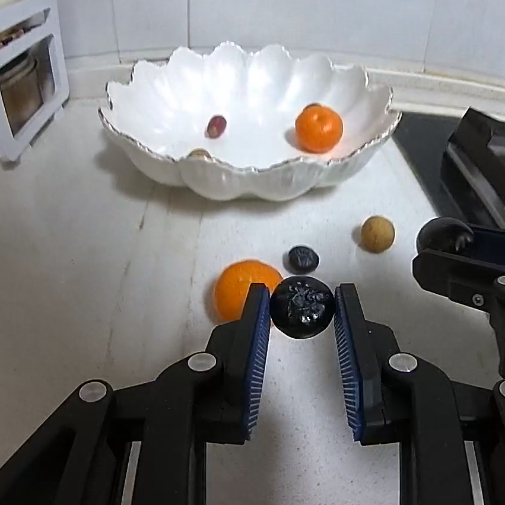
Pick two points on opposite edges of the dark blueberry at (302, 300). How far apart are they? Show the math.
Actual size ≈ 2.2 cm
Endpoints: (302, 276), (302, 339)
Size in pixels = 339 - 276 = 63 px
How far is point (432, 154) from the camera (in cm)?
39.8
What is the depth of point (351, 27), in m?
0.459
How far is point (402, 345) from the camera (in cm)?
21.5
